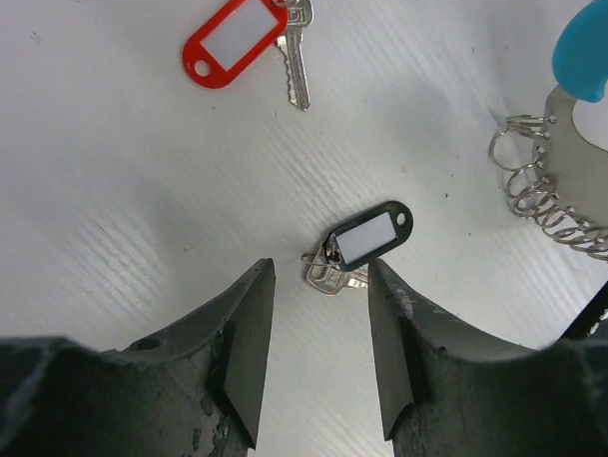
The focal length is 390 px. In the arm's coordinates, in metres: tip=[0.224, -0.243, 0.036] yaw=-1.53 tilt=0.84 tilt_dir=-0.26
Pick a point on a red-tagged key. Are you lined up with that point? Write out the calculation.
Red-tagged key: pixel (223, 47)
Going straight down, the gripper lands at: (301, 254)
Offset right in the image ≈ -0.033 m
Offset up in the image ≈ 0.085 m
Image right, in the arm's axes = (cos(yaw), sin(yaw)) = (cos(-1.53), sin(-1.53)) = (0.041, -0.999)
Image up, in the arm's axes = (-sin(yaw), cos(yaw)) = (0.999, 0.041)
Move = offset right × image right + offset up × image up = -0.033 × (0.041, -0.999) + 0.085 × (0.999, 0.041) = (0.084, 0.036) m
Target = tip + move = (0.224, -0.243) + (0.084, 0.036) = (0.308, -0.207) m
Length of the move = √(0.084² + 0.036²) = 0.091 m
Lined up (within 0.02 m)? 0.091 ≥ 0.02, so no
